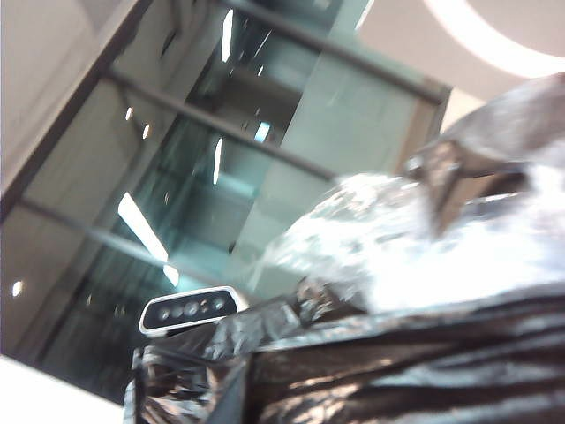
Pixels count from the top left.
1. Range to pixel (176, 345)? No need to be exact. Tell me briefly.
The depth of pixel (176, 345) is 0.2 m.
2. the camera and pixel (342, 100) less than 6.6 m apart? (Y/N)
Y
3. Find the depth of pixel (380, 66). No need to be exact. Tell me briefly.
From the lens, pixel (380, 66) is about 3.3 m away.
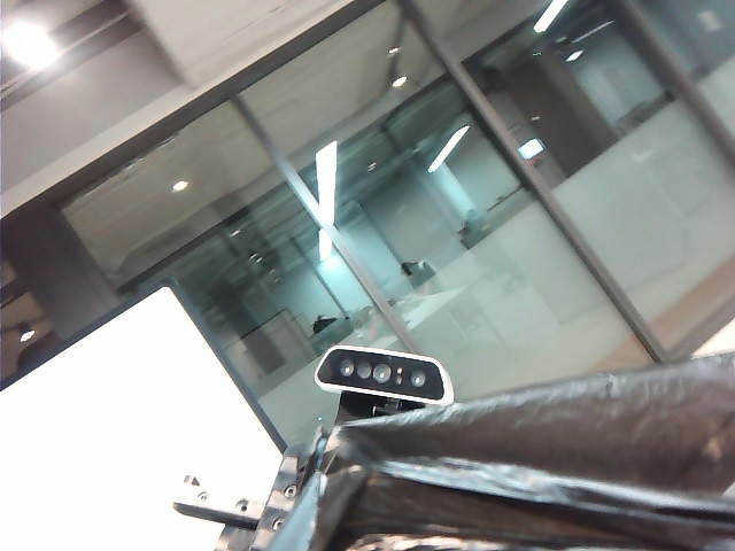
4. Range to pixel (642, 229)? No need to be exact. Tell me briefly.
The depth of pixel (642, 229) is 2.9 m.
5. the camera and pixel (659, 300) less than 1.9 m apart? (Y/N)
N
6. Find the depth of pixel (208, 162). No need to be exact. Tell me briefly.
From the lens, pixel (208, 162) is about 3.2 m away.
